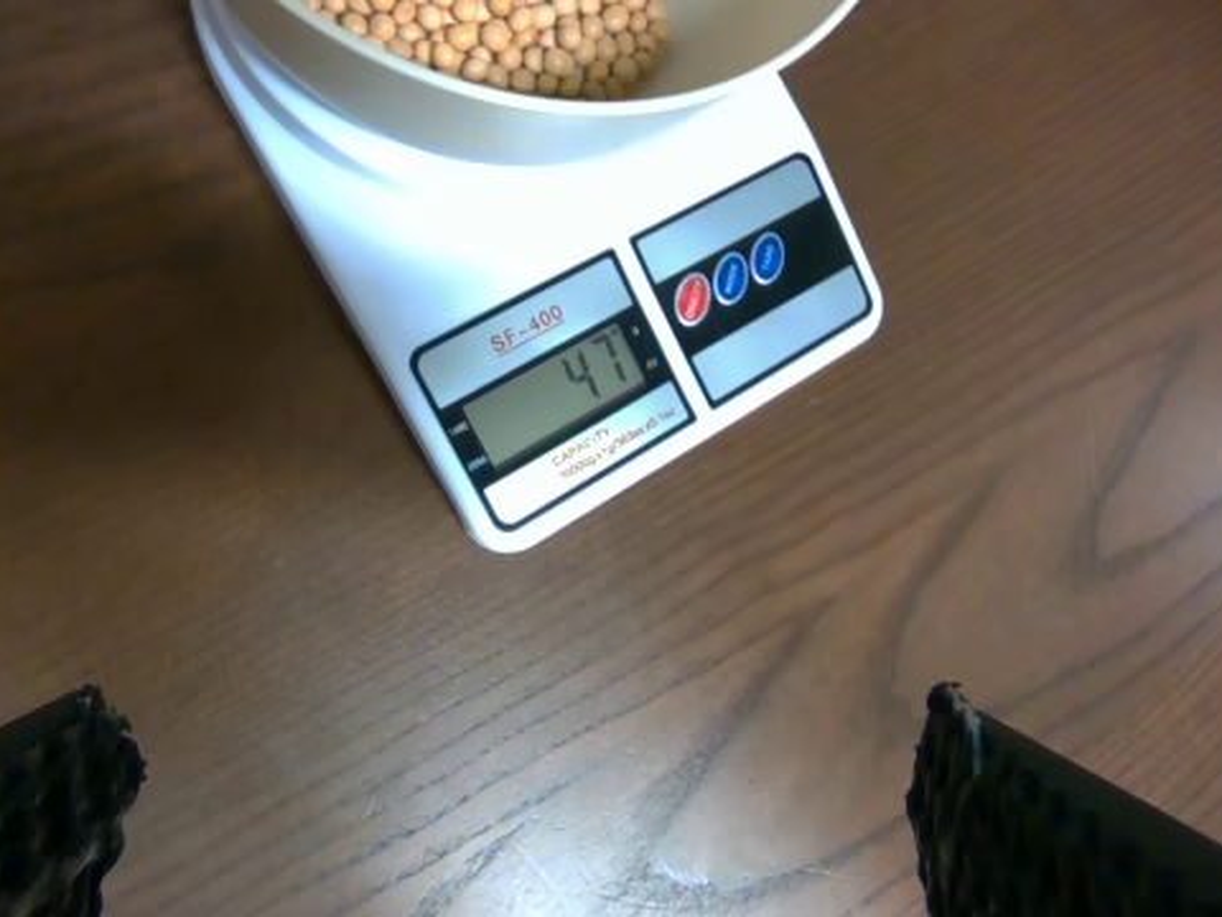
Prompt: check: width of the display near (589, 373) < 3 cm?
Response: yes

